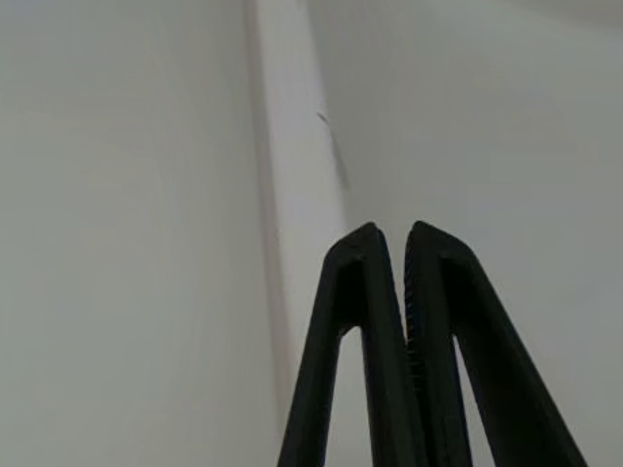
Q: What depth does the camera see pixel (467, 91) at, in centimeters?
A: The camera is 40.7 centimeters from pixel (467, 91).
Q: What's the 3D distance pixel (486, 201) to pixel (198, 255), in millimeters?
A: Best guess: 120 millimeters.
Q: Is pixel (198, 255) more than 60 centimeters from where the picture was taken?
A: No
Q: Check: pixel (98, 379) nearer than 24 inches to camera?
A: Yes
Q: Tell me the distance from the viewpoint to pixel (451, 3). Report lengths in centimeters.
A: The depth is 42.1 centimeters.
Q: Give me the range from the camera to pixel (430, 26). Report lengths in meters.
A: Pixel (430, 26) sits about 0.418 meters away.
